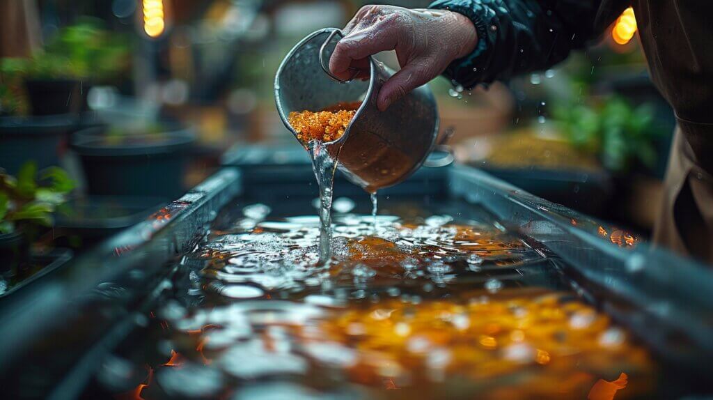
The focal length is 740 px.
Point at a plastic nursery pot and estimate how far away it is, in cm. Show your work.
Pixel: (134, 162)
Opposite edges: (81, 160), (185, 163)
Size in the image = √((185 − 81)² + (163 − 160)²) = 104 px
Real size ≈ 24.0 cm
Distance from the camera = focal length × real size / size in the image = 740 × 24.0 / 104 = 170.8 cm
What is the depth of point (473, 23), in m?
1.05
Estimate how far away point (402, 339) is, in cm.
71.6
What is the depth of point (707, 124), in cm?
98.4
